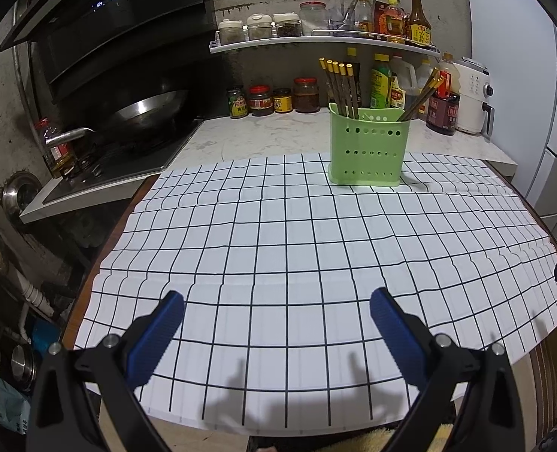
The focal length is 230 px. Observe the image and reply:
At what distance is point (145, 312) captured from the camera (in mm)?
245

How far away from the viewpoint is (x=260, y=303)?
0.824 feet

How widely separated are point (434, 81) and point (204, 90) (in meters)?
0.80

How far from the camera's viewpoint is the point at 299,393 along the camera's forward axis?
0.17m

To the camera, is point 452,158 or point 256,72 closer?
point 452,158

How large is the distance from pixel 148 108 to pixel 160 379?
90.6 centimetres

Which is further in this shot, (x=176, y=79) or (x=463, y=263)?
(x=176, y=79)

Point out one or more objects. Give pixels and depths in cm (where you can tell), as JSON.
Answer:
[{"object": "shelf", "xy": [314, 39], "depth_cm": 53.2}, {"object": "green perforated utensil holder", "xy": [367, 149], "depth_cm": 35.7}, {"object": "marble counter", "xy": [277, 130], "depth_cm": 65.4}, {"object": "white grid-patterned cloth", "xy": [296, 246], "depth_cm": 31.2}, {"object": "wok", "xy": [142, 111]}]

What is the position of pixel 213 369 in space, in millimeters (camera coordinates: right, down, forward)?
(-67, 147, 197)

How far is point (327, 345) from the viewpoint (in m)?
0.21

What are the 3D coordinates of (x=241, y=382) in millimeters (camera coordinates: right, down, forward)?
(-36, 153, 187)

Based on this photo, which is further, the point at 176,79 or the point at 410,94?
the point at 176,79

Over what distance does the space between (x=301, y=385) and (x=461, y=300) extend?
222 millimetres

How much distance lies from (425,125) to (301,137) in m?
0.50

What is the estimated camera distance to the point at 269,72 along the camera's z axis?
0.72 metres

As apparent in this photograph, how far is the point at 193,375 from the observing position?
0.19 m

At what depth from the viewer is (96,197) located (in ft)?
1.86

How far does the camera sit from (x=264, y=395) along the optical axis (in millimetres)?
176
